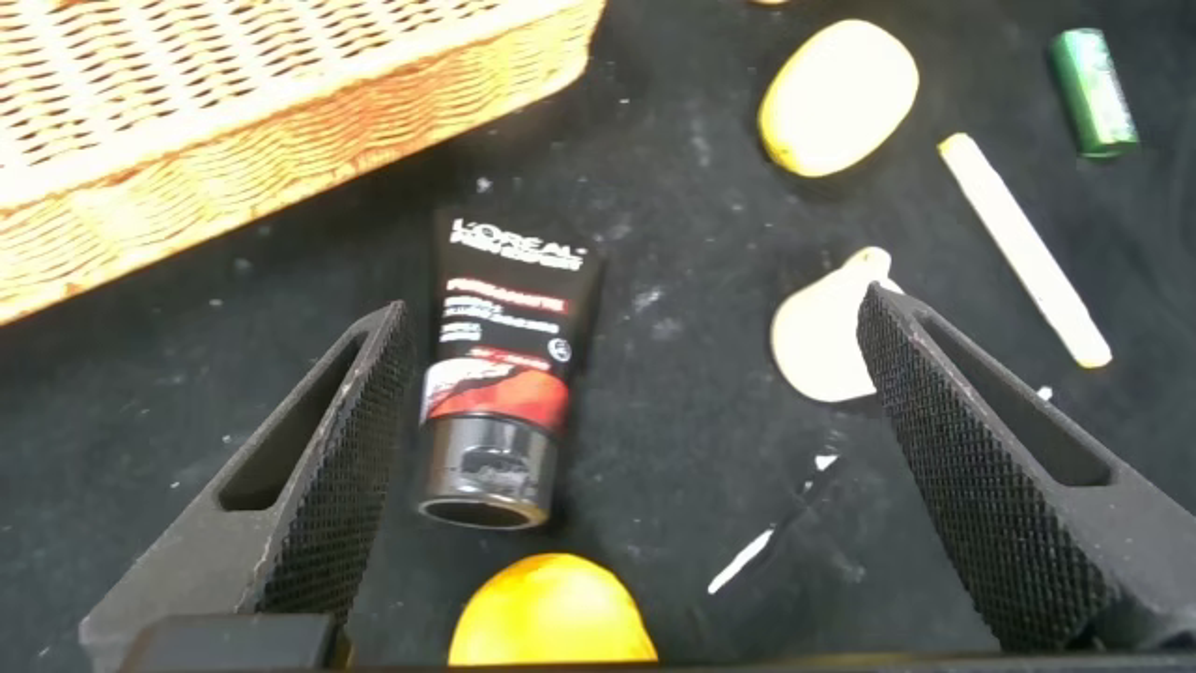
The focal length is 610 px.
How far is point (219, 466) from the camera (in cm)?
21.3
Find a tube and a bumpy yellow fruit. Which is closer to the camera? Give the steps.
Tube: pixel (516, 281), depth ≈ 24.2 cm
Bumpy yellow fruit: pixel (550, 614), depth ≈ 18.6 cm
Compare the depths: 18.6 < 24.2
Closer to the camera: bumpy yellow fruit
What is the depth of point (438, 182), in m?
0.26
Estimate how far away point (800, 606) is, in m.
0.26
